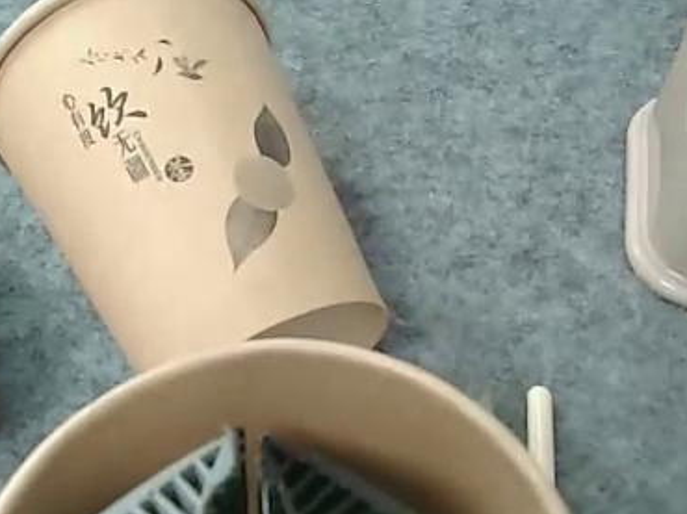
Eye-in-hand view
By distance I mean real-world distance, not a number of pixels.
pixel x=661, y=314 ↔ pixel x=600, y=462 distance	46 millimetres
pixel x=552, y=424 ↔ pixel x=329, y=115 distance	115 millimetres
pixel x=624, y=127 ↔ pixel x=431, y=331 distance	92 millimetres
pixel x=624, y=127 range from camera	254 millimetres
pixel x=600, y=462 range from camera	197 millimetres
